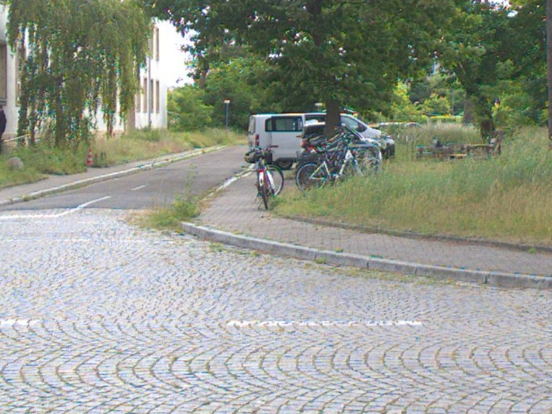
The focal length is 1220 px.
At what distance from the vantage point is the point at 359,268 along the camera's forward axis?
44.5 ft

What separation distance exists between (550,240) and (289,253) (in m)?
3.18

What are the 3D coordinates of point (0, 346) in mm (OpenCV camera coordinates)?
(-1857, 892, 8528)

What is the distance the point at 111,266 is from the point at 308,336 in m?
5.29

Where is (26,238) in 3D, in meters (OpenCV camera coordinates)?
(-3.39, 0.40, 17.08)

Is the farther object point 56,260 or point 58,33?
point 58,33

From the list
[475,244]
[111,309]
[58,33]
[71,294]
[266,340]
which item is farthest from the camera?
[58,33]

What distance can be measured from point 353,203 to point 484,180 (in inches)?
125

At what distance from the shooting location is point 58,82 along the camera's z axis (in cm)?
4449

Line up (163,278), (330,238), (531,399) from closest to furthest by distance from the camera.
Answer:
(531,399) → (163,278) → (330,238)

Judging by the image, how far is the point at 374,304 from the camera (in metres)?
10.4

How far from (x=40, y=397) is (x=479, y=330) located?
132 inches

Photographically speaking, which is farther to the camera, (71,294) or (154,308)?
(71,294)

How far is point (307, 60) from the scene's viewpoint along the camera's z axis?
32384 mm

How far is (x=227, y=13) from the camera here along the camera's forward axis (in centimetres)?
3229

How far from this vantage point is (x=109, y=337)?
8792mm

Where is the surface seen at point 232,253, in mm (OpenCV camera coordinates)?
(-522, 534, 14997)

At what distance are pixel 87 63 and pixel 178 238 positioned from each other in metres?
27.4

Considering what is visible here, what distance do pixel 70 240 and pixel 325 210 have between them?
393 cm

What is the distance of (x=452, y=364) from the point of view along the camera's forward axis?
758 centimetres

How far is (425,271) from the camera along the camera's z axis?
13232mm

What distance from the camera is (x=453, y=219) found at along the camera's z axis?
16281 millimetres

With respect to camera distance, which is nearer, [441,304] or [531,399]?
[531,399]
